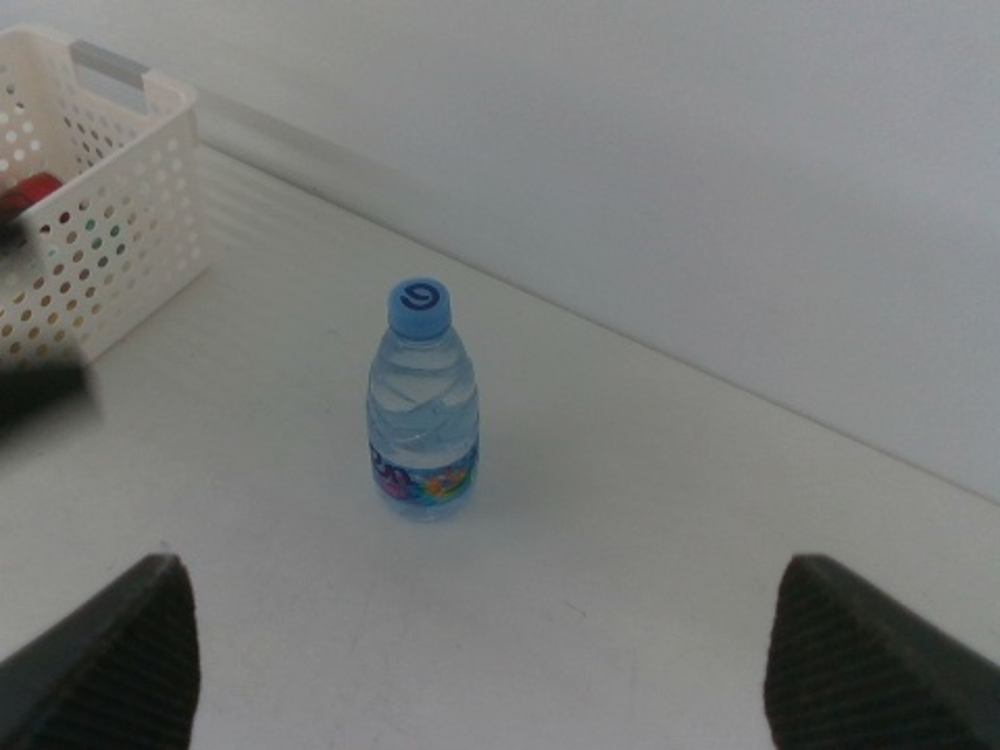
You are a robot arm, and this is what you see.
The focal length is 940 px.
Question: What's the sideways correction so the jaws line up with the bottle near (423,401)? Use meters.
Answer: Left by 0.013 meters

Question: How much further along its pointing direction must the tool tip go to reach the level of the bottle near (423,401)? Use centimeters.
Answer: 36.1 centimeters

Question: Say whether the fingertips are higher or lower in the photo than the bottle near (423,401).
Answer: Lower

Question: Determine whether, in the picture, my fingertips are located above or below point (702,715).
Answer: Above

